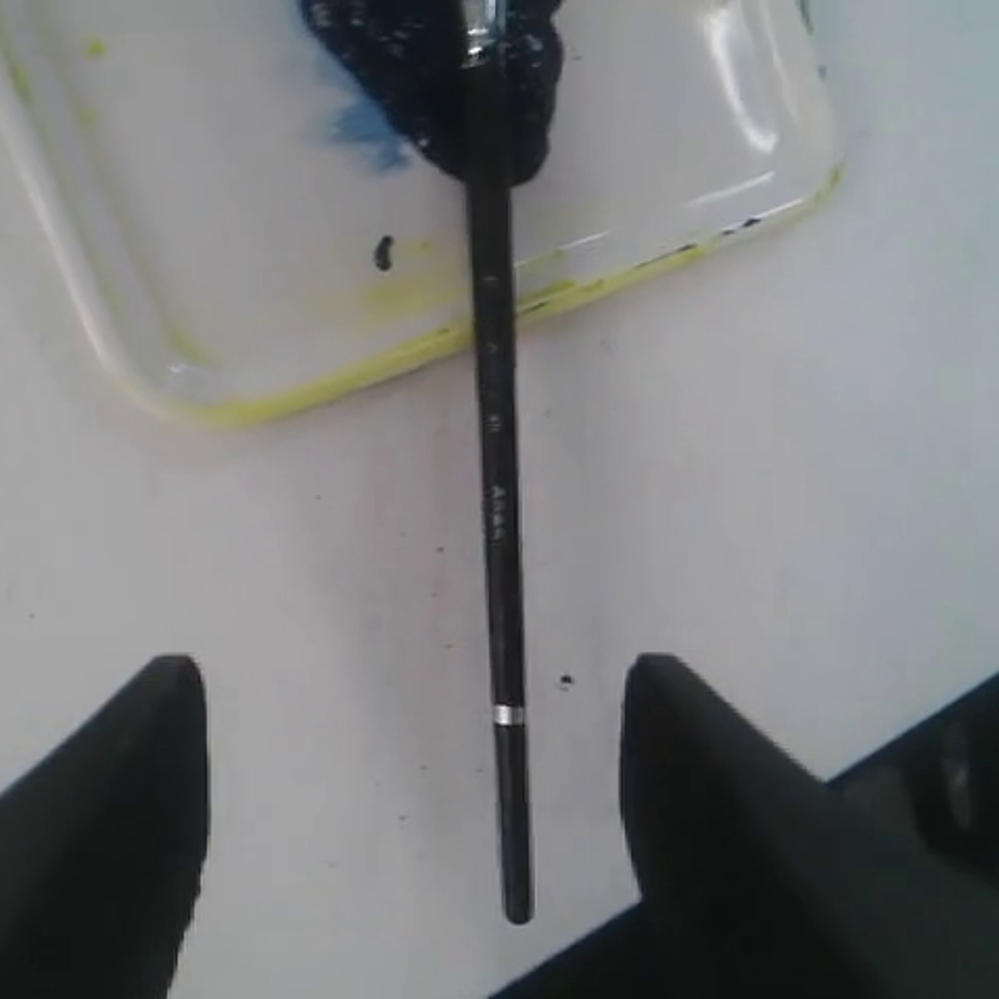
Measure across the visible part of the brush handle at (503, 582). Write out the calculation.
Real span ~ 24.2 cm
Opposite edges: (483, 51), (517, 922)
Apparent span = sqrt((517 - 483)**2 + (922 - 51)**2) = 872 px
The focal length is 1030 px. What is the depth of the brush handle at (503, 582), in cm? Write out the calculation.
Depth = focal length * real span / apparent span = 1030 * 24.2 / 872 = 28.6 cm
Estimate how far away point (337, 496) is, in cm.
29.0
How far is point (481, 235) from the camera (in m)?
0.293
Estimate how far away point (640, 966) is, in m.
0.319
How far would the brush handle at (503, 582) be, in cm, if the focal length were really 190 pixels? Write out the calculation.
Depth = focal length * real span / apparent span = 190 * 24.2 / 872 = 5.3 cm
